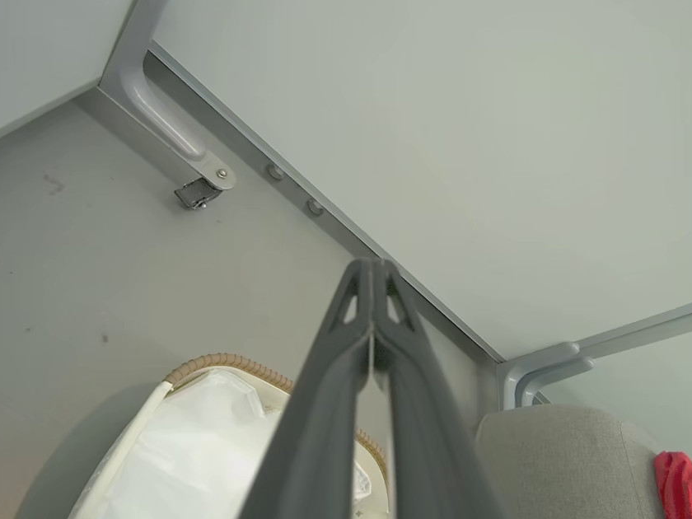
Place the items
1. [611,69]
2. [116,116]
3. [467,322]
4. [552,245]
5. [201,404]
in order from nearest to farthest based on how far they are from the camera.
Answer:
[201,404], [611,69], [116,116], [552,245], [467,322]

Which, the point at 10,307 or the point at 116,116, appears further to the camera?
the point at 116,116

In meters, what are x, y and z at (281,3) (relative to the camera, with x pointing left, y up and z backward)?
(0.084, 0.337, -0.516)

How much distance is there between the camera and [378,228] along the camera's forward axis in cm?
73.8

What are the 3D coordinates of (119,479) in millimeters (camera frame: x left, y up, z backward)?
(199, -193, -354)

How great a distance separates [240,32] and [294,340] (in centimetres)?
45.9

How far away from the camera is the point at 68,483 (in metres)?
0.387

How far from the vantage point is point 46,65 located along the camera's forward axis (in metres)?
0.380

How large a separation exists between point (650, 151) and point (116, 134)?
759mm

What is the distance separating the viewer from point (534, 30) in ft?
1.536

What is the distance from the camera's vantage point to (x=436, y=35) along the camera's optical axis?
1.637 feet

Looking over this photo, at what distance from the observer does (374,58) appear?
53.7 cm

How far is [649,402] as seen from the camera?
898mm

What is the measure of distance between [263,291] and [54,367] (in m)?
0.287

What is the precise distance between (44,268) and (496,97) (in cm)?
59.6

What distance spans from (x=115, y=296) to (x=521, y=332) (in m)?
0.747

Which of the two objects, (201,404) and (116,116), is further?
(116,116)

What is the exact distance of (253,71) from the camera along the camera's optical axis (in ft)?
1.929

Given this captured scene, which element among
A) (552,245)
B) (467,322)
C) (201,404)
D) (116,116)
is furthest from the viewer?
(467,322)

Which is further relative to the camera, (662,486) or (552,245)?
(552,245)

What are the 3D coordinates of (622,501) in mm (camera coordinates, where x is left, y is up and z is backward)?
(-340, -298, -473)

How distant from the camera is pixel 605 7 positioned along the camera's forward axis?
432mm

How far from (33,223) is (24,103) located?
5.36 inches
